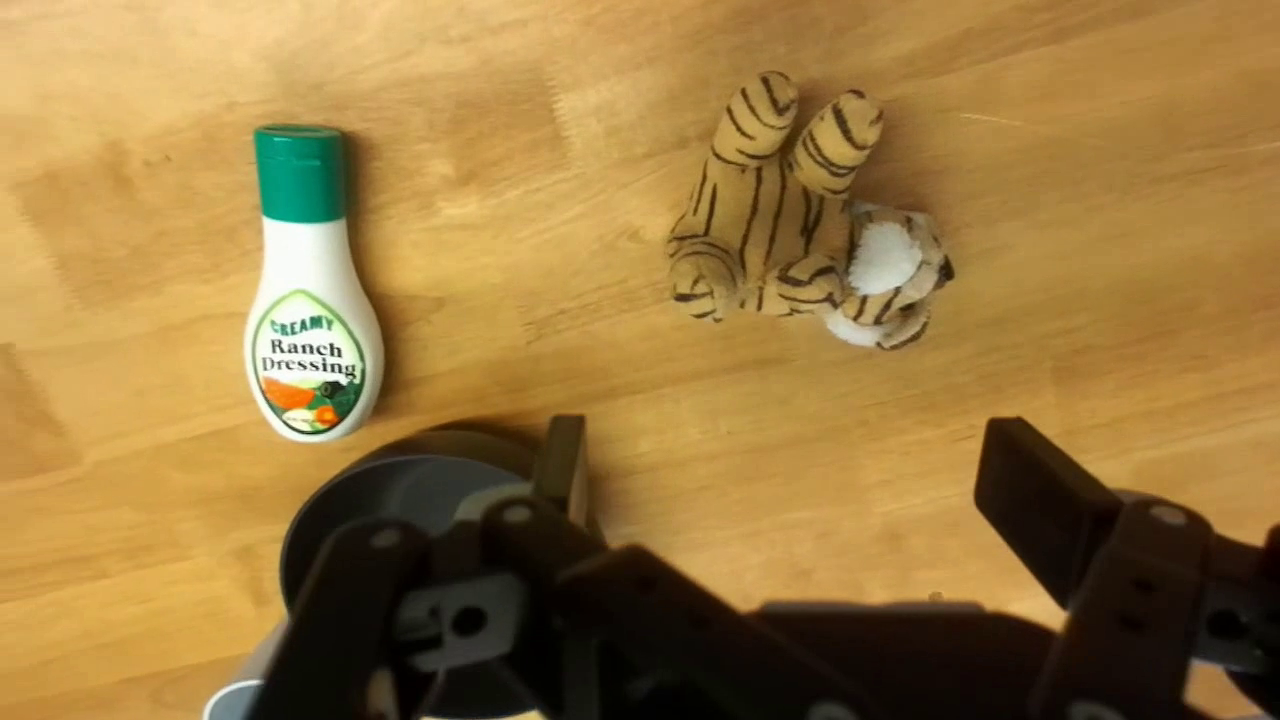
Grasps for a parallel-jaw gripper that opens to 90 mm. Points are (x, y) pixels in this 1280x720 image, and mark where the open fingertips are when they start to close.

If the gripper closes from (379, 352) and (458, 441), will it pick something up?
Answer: No

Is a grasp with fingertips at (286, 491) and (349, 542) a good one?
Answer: Yes

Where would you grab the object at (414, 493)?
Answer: [[327, 420], [457, 525]]

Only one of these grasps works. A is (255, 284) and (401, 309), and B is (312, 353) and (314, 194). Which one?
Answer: A

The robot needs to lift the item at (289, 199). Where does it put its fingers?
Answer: [[251, 273], [395, 289]]

